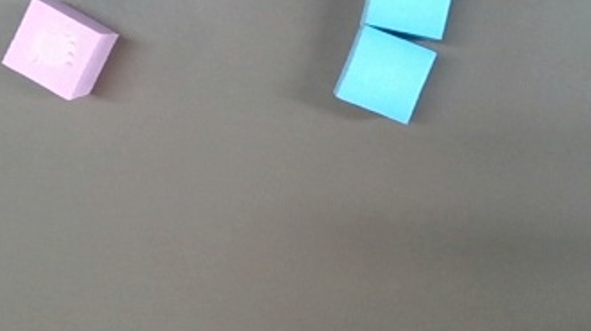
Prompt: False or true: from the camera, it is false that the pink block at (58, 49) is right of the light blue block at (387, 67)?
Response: true

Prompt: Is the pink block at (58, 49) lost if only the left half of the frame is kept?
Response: no

